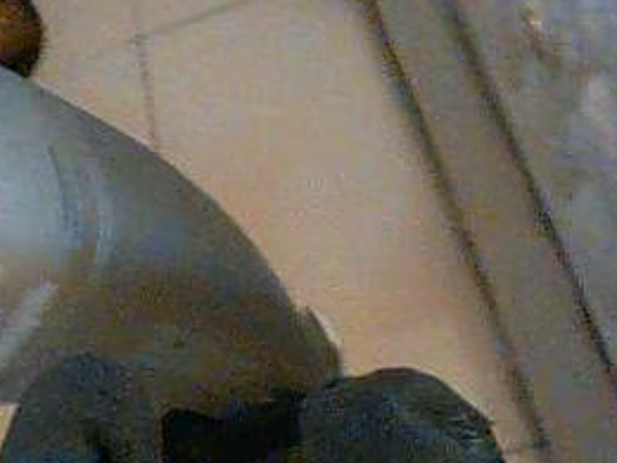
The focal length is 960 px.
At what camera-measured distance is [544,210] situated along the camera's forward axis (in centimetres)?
54.1

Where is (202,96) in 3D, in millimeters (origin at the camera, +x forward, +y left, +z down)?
(964, 106, -132)

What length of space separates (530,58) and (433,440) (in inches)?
15.74

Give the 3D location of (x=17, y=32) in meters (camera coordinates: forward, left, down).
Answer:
(0.999, 0.305, -0.209)

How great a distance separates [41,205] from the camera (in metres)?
0.24

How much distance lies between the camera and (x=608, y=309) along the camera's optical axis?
1.437 ft

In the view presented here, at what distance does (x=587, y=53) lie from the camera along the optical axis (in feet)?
1.24

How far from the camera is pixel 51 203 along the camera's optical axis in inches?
9.73

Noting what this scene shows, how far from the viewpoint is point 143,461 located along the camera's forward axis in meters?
0.08

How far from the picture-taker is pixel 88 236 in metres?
0.26

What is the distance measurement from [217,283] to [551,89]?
19.4cm

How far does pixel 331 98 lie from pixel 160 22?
224mm

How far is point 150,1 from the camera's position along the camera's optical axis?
41.20 inches

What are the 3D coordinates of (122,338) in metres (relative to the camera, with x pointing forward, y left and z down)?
(0.282, 0.056, 0.032)

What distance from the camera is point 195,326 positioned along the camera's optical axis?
0.31 metres
